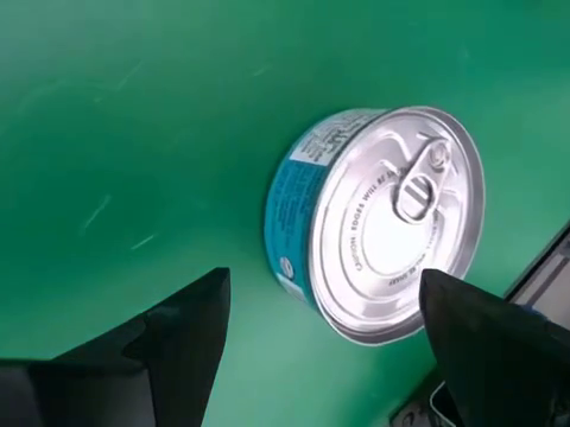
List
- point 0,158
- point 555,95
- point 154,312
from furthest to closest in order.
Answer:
1. point 555,95
2. point 0,158
3. point 154,312

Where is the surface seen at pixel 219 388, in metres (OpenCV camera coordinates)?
(-0.026, 0.069, 0.149)

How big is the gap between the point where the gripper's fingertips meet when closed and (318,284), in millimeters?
17

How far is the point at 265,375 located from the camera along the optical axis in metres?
0.159

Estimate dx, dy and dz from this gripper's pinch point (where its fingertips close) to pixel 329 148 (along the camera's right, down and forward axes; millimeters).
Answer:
(6, -41, 18)

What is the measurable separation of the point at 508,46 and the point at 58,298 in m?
0.216

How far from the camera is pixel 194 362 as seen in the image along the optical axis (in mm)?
75

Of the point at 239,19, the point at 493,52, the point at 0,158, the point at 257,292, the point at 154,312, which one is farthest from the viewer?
the point at 493,52

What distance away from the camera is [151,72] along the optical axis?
0.108m

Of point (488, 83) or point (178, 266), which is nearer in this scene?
point (178, 266)

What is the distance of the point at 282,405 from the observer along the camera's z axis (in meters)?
0.168

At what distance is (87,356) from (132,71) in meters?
0.079

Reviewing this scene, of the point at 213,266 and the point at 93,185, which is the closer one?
the point at 93,185

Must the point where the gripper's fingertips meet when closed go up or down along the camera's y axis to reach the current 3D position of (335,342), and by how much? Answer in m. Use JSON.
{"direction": "down", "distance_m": 0.039}

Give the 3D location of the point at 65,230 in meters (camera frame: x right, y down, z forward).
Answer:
(-0.062, 0.005, 0.107)

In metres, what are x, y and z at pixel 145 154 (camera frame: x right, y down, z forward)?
(-0.041, -0.017, 0.113)

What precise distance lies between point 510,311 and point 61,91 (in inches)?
4.58

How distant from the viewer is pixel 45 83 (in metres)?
0.096

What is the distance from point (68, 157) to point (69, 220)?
18 mm

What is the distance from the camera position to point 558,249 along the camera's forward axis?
27.2 cm

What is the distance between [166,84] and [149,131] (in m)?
0.014

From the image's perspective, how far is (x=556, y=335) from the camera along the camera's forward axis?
2.60 inches

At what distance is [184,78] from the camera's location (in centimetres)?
11.3

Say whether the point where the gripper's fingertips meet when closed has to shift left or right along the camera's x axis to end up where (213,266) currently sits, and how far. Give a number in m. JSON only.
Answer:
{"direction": "left", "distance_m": 0.034}

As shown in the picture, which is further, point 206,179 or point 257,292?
point 257,292

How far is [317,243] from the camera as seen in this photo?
12.3 centimetres

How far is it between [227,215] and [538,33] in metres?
0.184
